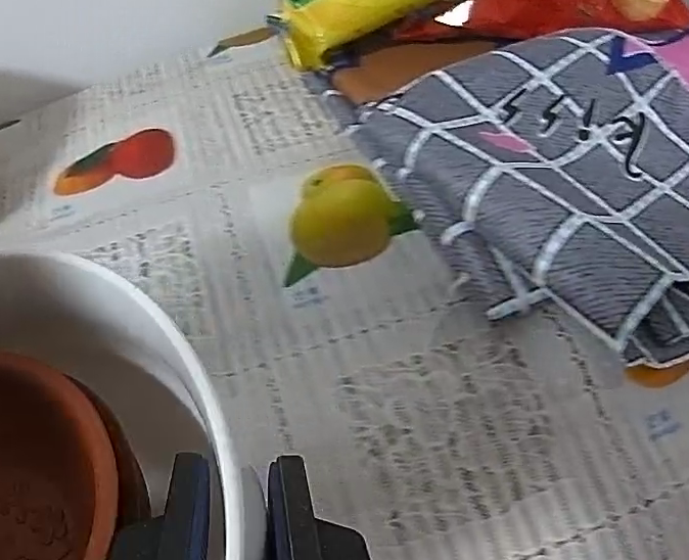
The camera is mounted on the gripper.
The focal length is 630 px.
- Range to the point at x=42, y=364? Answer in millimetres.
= 118
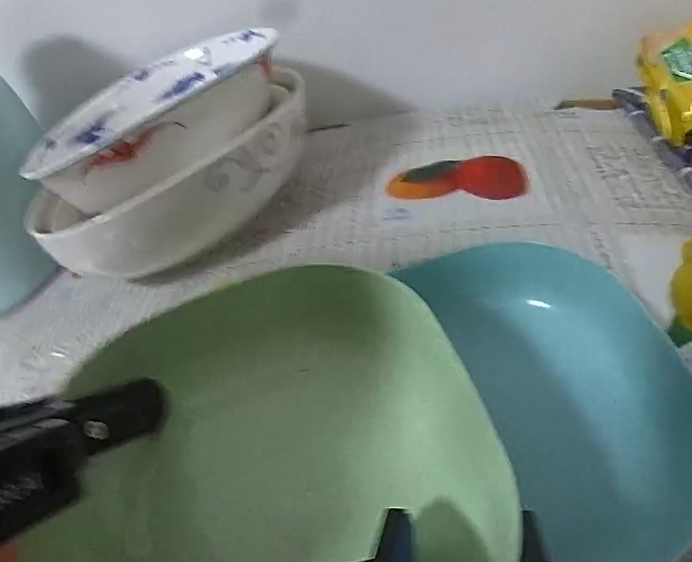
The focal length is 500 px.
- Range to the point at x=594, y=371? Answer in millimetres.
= 165
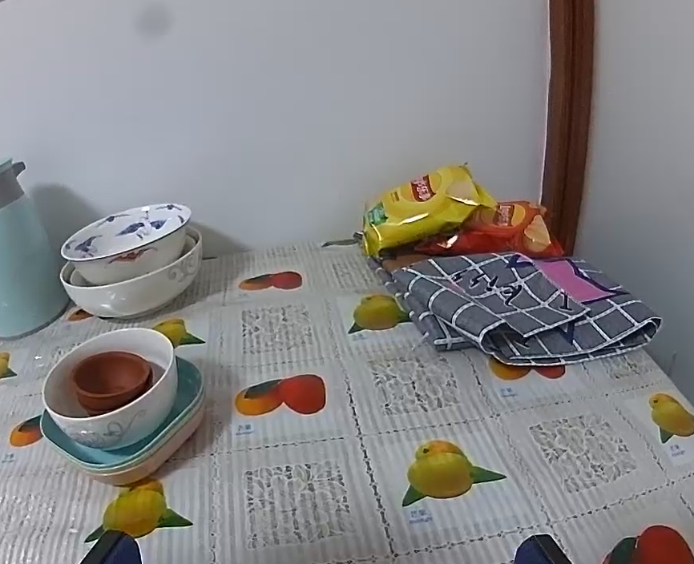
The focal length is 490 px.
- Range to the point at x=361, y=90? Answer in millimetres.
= 698
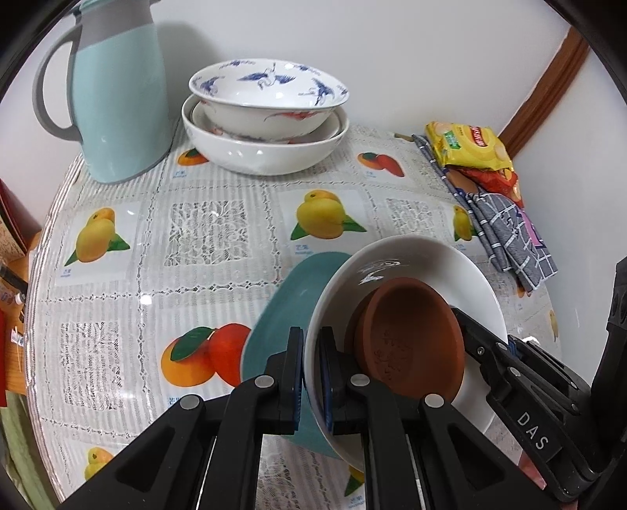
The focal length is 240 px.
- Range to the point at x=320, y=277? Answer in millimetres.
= 167
